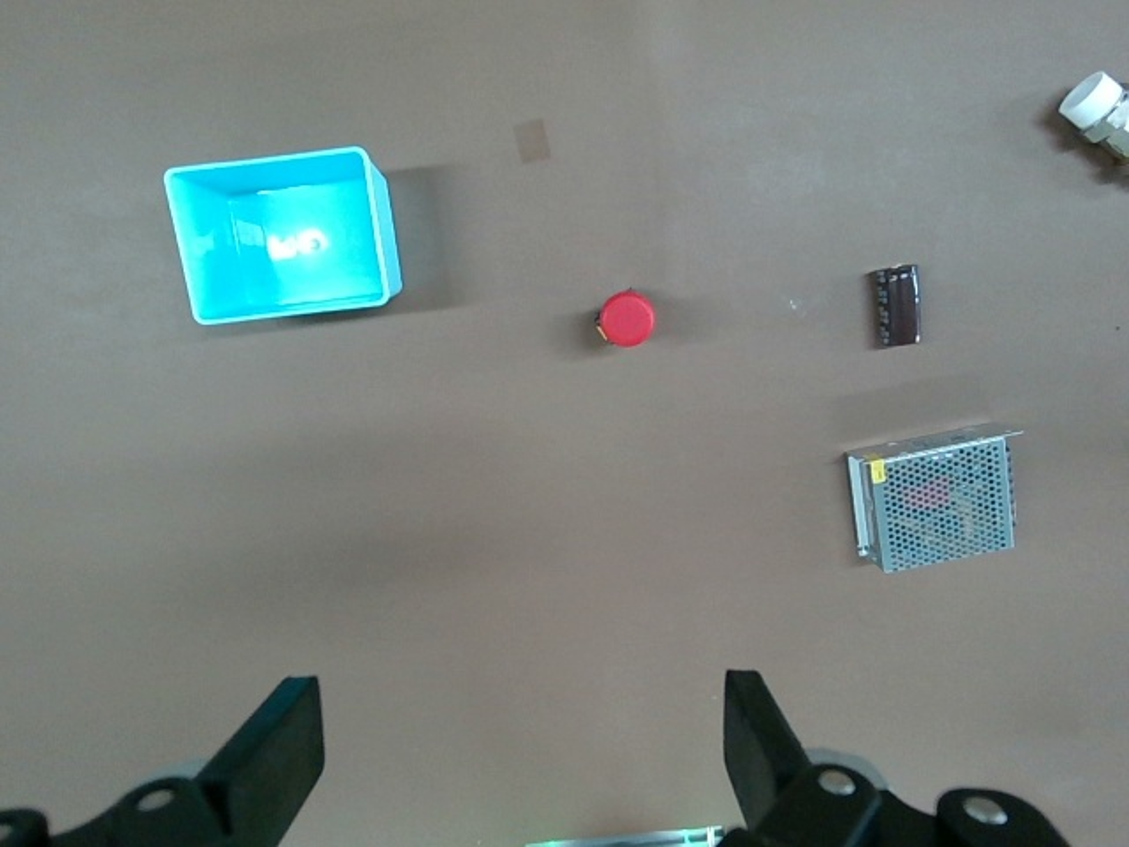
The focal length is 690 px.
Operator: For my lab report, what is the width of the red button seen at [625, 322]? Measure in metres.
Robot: That'd be about 0.039 m.
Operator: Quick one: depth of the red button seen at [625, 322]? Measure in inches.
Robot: 19.2 in from the camera.
